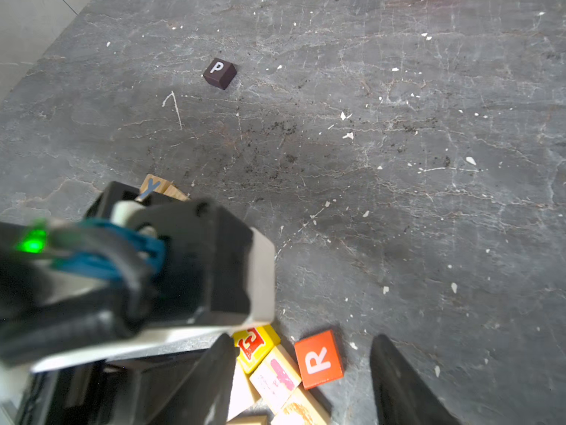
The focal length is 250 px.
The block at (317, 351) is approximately 3 cm in width.
